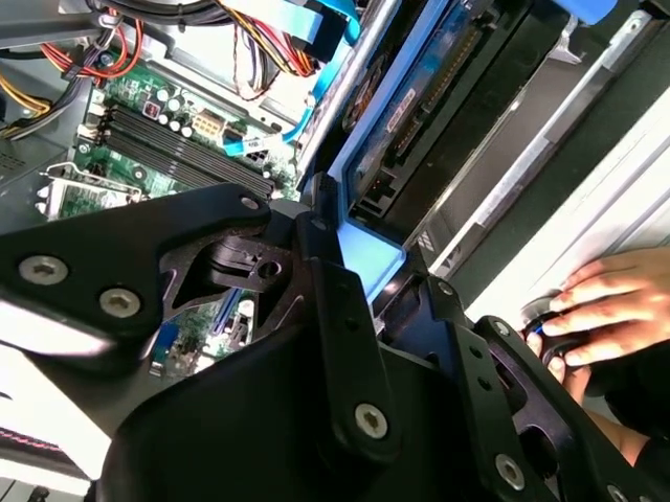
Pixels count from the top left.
Question: The surface at (321,442) — depth, in centimetres? Roughly is fine.
Answer: 6 cm

Question: What's the camera depth reading for the surface at (447,253), in centimetres? Roughly is fine.
Answer: 19 cm

Question: distance from camera to the surface at (168,271), in centimetres? Roughly is fine.
Answer: 9 cm

